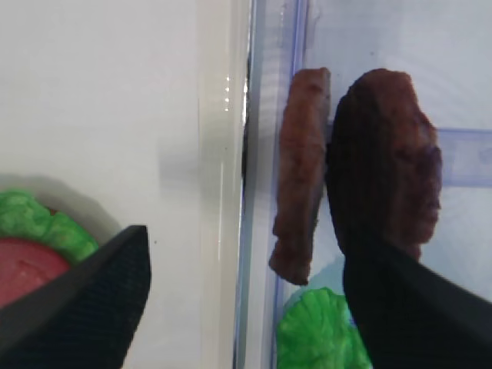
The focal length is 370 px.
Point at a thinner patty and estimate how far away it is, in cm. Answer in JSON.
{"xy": [304, 177], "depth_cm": 12.6}
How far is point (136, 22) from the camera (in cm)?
19.1
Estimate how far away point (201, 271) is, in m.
0.23
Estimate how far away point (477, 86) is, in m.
0.21
